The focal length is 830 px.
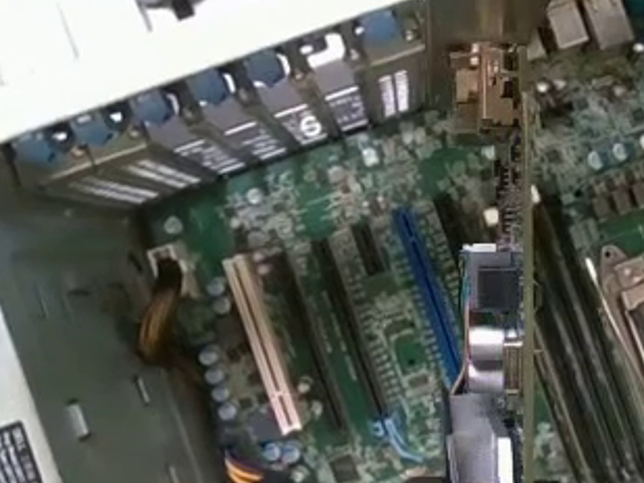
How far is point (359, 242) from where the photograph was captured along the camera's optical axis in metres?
0.387

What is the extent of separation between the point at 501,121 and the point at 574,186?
244 mm

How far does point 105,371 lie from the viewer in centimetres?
32.0

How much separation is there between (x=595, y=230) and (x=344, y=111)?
0.133m

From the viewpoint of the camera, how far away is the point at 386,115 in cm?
38.0

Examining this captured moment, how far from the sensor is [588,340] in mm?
378

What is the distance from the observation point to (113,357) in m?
0.331

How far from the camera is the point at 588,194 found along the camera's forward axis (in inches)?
15.03

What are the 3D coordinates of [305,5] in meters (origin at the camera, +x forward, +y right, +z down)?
(0.249, -0.005, -0.070)

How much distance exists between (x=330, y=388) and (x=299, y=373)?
0.018 m

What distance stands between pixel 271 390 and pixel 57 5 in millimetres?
224

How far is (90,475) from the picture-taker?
0.278 metres

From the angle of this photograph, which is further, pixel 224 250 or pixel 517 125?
pixel 224 250

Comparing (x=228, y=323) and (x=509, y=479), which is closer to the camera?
(x=509, y=479)

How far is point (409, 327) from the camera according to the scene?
1.279 ft

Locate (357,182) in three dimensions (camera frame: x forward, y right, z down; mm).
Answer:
(395, 18, -28)

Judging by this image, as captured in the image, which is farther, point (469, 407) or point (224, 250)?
point (224, 250)

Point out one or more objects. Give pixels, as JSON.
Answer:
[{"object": "gpu", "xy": [517, 265]}]
